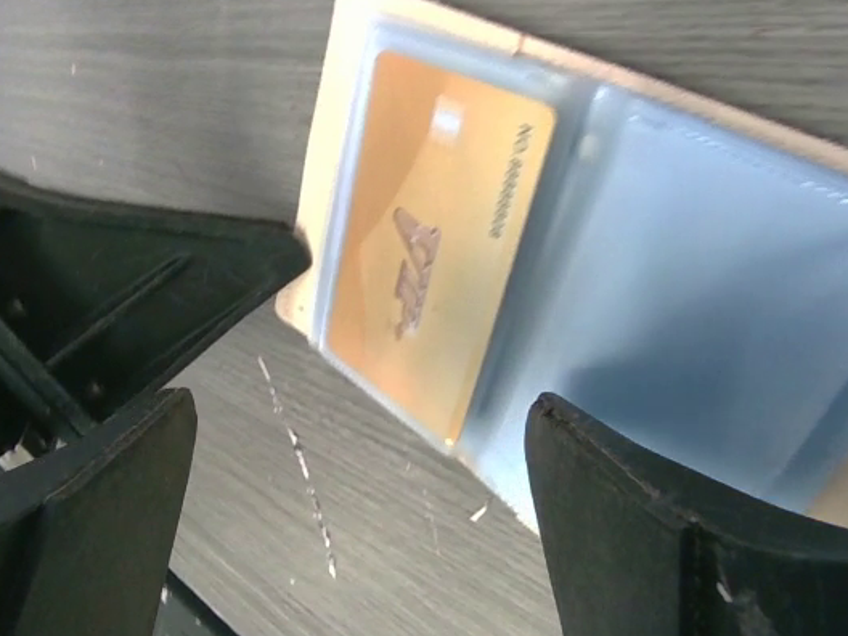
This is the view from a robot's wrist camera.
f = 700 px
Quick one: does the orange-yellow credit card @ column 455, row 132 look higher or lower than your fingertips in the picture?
Higher

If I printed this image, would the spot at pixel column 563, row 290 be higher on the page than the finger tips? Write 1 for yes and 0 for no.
1

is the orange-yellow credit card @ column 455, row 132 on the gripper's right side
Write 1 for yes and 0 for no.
1

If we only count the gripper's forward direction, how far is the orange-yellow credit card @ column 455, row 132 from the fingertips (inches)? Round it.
About 2 inches

